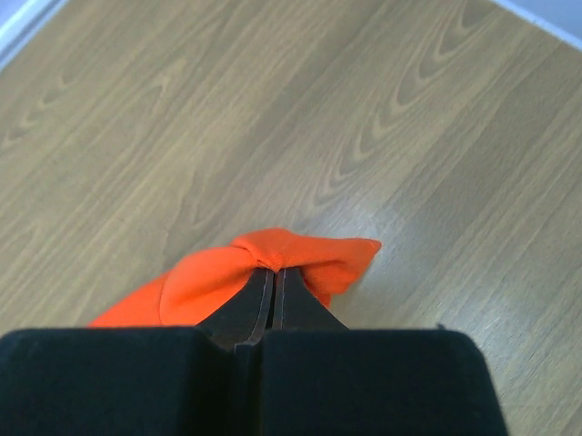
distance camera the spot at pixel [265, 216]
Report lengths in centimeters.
25.5 cm
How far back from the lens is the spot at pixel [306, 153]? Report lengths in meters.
0.259 m
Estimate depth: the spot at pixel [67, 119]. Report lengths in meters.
0.294 m
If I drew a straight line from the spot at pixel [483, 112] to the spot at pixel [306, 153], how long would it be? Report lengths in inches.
5.0 in
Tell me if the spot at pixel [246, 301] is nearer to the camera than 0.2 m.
yes
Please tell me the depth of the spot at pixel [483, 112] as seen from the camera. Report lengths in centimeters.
24.7 cm
